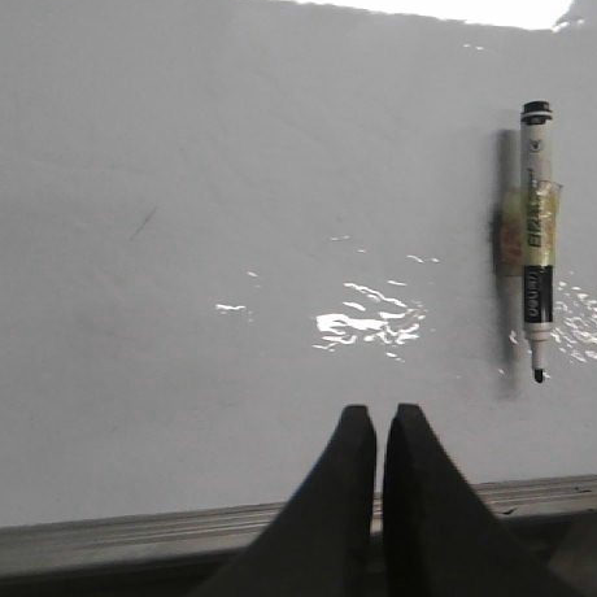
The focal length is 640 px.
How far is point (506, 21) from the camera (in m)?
0.334
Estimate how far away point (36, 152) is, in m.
0.271
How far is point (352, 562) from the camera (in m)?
0.068
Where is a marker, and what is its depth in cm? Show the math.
Pixel: (541, 191)
Endpoints: (539, 101), (542, 379)
Size in the image = √((542 − 539)² + (379 − 101)²) = 278 px
Physical size ≈ 14.0 cm
Depth = focal length × physical size / size in the image = 640 × 14.0 / 278 = 32.2 cm
